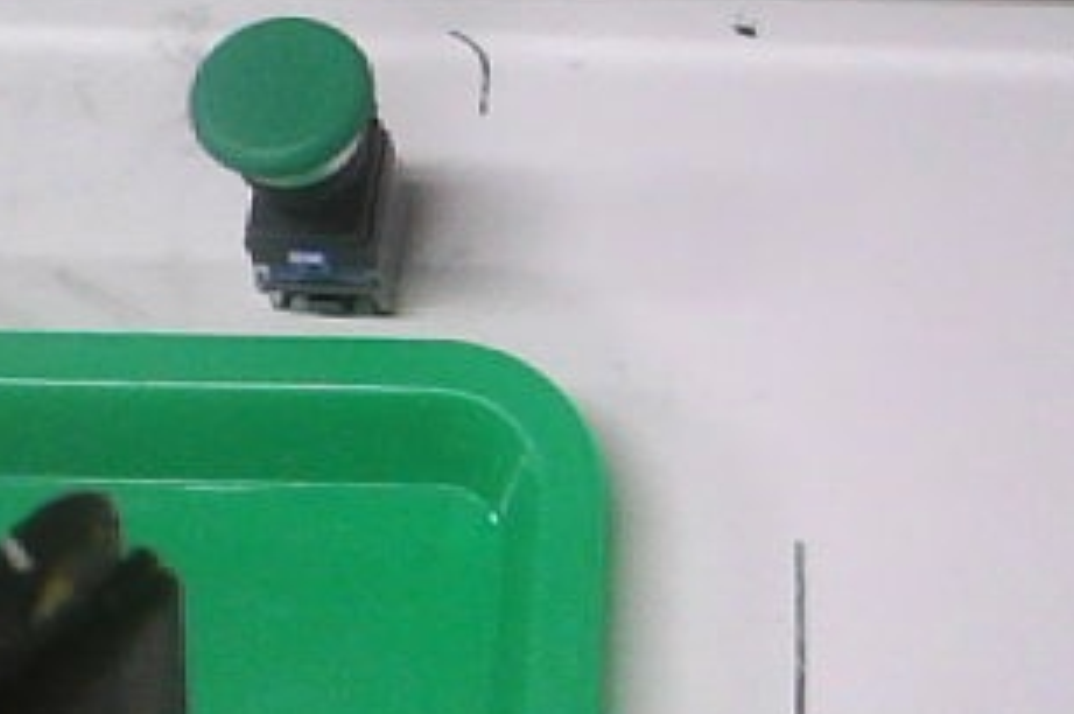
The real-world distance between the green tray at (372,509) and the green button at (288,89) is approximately 98 millimetres.
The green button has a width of 37 millimetres.
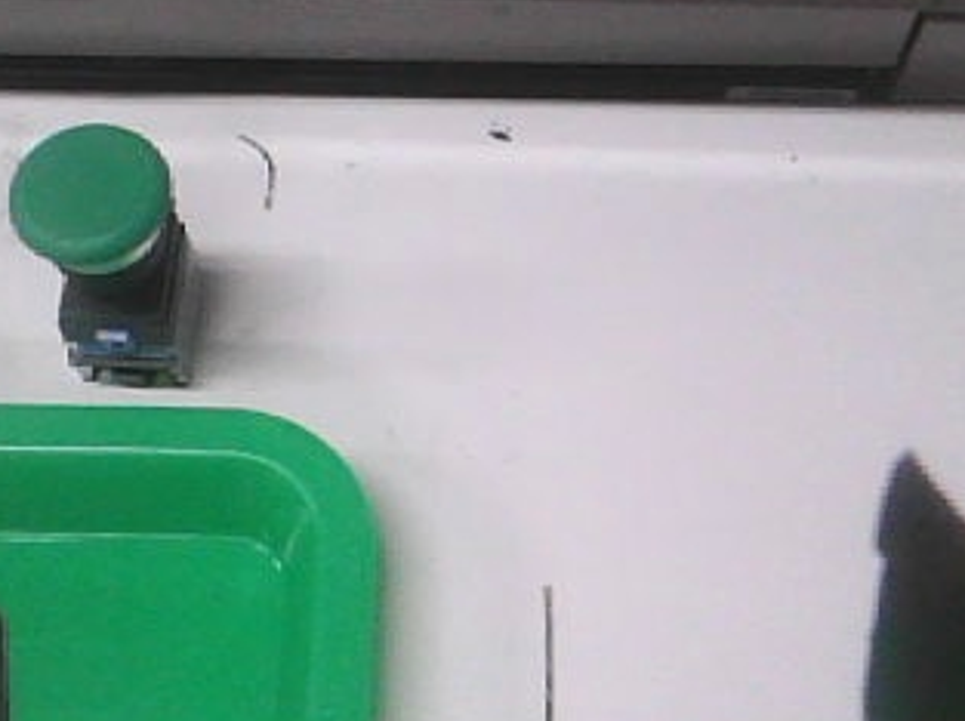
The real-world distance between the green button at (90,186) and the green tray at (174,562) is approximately 99 millimetres.
